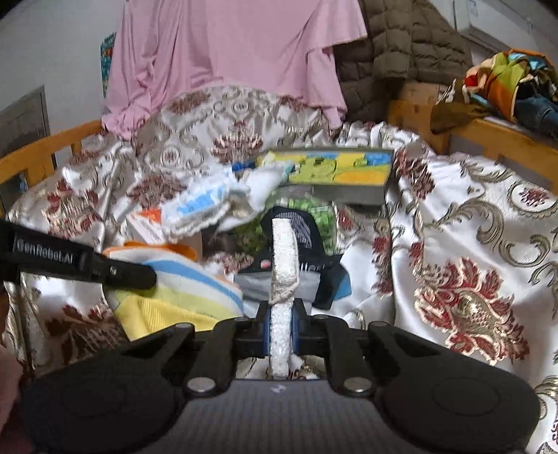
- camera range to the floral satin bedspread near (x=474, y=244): 28.9 centimetres
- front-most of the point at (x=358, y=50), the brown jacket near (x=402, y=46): the brown jacket near (x=402, y=46)
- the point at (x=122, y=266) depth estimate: 15.5 centimetres
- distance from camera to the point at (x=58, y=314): 19.0 centimetres
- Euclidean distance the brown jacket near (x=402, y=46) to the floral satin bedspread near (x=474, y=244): 69.2 centimetres
